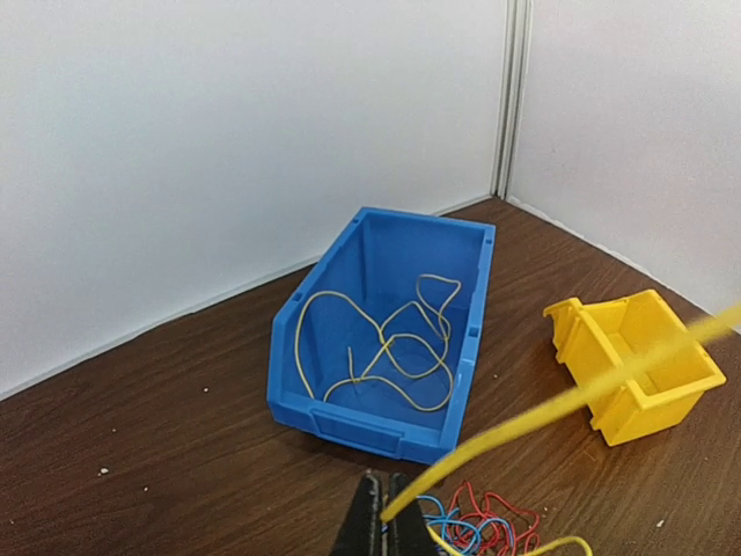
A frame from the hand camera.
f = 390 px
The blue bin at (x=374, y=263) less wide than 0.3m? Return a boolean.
True

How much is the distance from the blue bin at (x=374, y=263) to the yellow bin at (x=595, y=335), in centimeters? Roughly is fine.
Just about 26cm.

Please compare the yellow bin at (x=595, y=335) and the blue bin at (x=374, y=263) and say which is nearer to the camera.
Should be the yellow bin.

